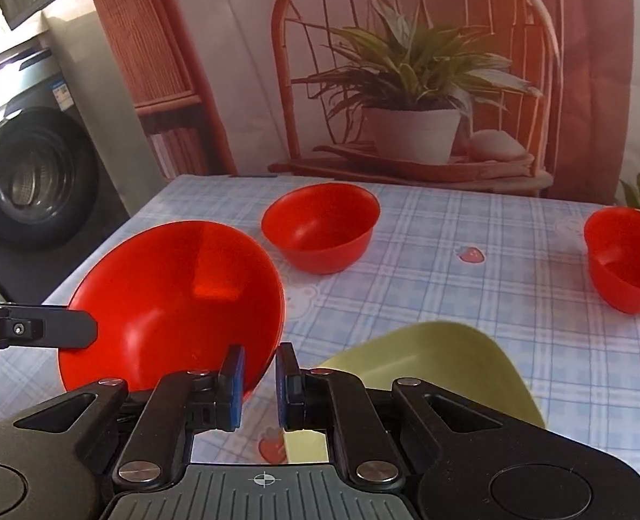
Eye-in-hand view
Query: What's the as-the-crow-flies distance from the surface at column 568, row 117 to the surface at column 76, row 213?
1: 106.3 inches
2: 55.9 inches
Result: 2
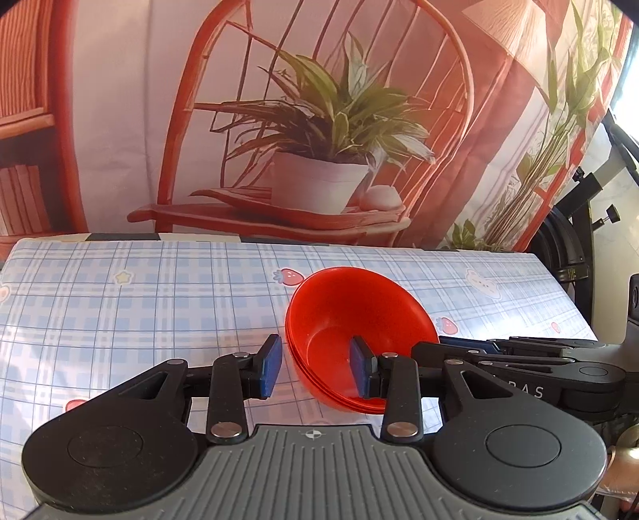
Query: What's the as-the-crow-flies distance from the surface at column 242, row 373 to the surface at column 532, row 288?
1: 31.4 inches
2: 21.7 inches
Result: 2
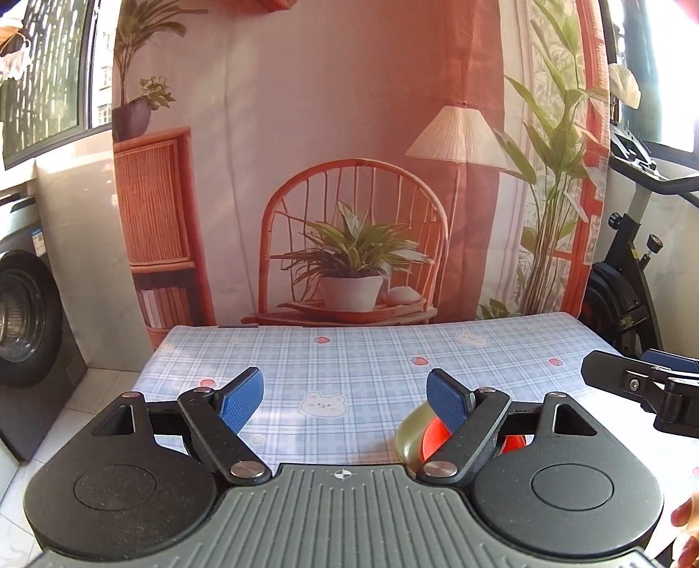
Query: What's the as-the-crow-flies distance from the surface at column 202, row 254 to the surface at column 178, row 369?
1: 2.6 inches
2: 10.4 inches
3: 5.2 inches
4: 1.3 inches
Result: 2
